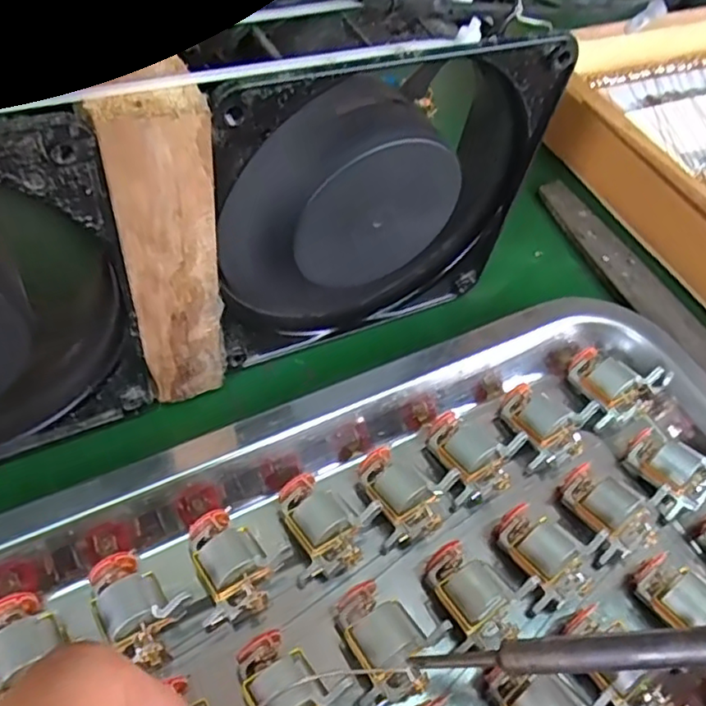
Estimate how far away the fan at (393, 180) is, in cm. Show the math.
Edge pixels: (210, 92), (563, 89)
Physical span: about 12.4 cm
Span in pixels = sqrt((563 - 210)^2 + (92 - 89)^2) = 353 px
Focal length: about 640 px
Distance from the camera = focal length * physical span / span in pixels = 640 * 12.4 / 353 = 22.5 cm
